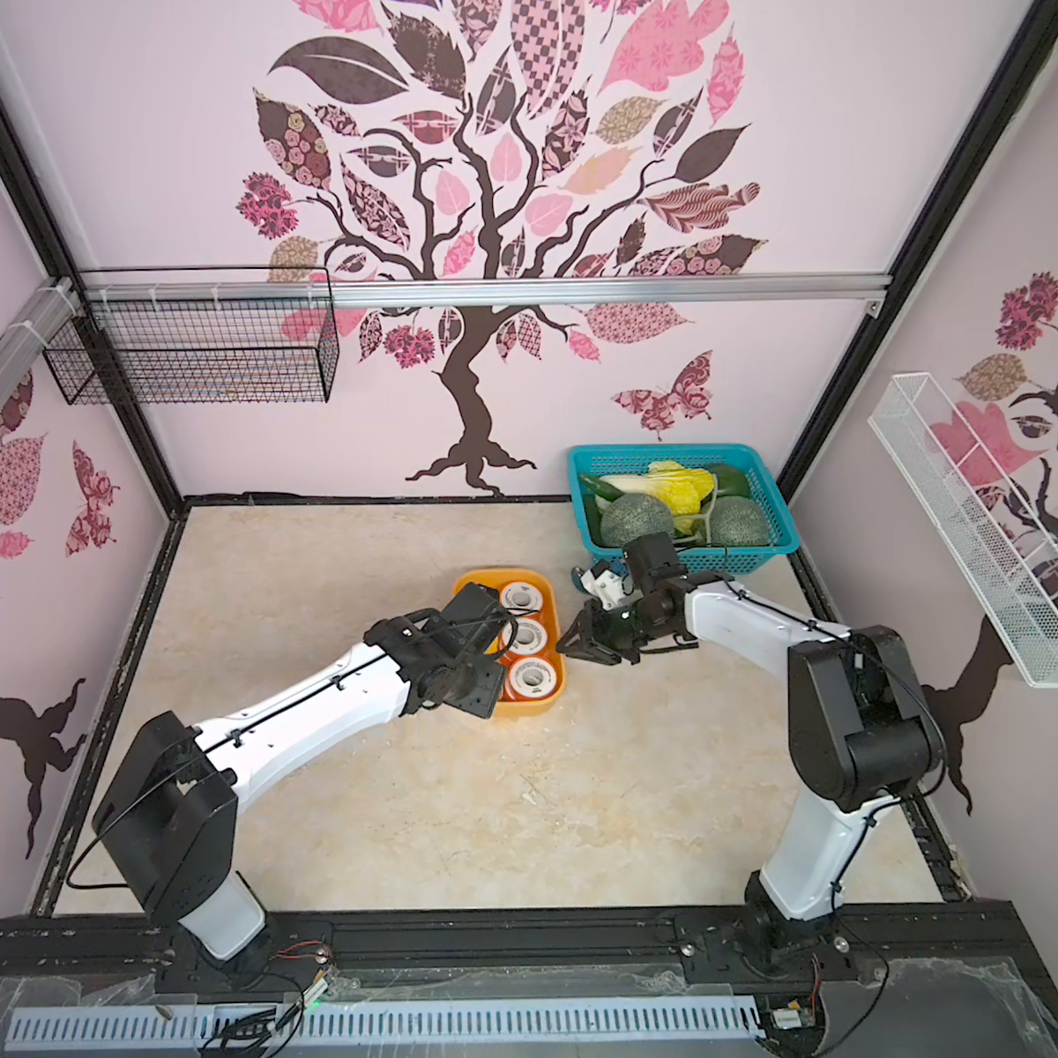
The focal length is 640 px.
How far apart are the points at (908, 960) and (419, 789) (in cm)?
61.2
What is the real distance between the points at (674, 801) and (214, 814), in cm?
66.8
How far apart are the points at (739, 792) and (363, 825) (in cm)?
51.5
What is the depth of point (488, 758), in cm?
91.4
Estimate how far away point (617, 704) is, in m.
0.972
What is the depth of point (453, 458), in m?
1.217
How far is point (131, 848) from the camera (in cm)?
45.3
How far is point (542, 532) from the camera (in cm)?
119.0
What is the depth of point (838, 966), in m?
0.738
